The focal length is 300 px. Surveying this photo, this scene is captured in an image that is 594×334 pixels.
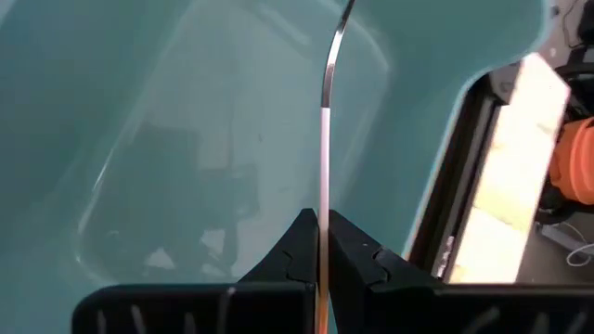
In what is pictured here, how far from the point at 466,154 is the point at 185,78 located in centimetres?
17.7

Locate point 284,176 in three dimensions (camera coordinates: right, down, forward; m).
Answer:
(-0.006, 0.004, 0.159)

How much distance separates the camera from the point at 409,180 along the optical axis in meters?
0.153

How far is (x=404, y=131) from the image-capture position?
0.167m

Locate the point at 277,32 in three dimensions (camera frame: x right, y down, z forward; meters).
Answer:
(-0.009, -0.070, 0.155)

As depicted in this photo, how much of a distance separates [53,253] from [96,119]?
57 millimetres

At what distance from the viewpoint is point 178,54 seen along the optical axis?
13.5cm

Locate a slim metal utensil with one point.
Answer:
(324, 111)

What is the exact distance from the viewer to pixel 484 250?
9.20 inches

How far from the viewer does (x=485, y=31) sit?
13.9 cm

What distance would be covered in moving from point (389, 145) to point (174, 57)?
119 millimetres

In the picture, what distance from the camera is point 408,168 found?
6.14 inches

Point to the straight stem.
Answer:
(322, 186)

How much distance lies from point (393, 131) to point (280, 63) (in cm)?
7.4

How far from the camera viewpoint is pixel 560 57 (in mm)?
1775

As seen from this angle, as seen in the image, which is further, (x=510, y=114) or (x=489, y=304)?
(x=510, y=114)

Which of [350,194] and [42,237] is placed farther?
[350,194]

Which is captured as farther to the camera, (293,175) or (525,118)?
(525,118)

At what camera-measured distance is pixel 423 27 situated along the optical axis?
0.521 ft
